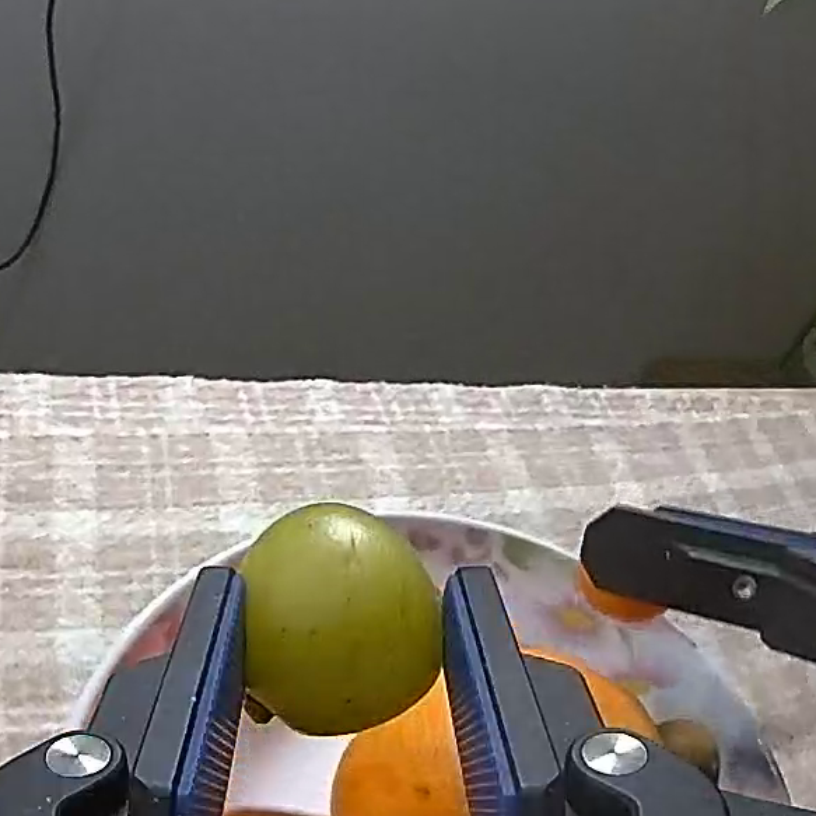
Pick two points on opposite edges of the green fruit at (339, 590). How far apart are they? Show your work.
Physical size ≈ 3.4 cm
Edge pixels: (335, 503), (347, 735)
Size in the image = √((347 - 335)² + (735 - 503)²) = 232 px
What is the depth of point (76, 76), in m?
0.459
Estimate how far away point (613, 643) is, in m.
0.216
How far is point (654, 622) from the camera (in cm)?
21.6
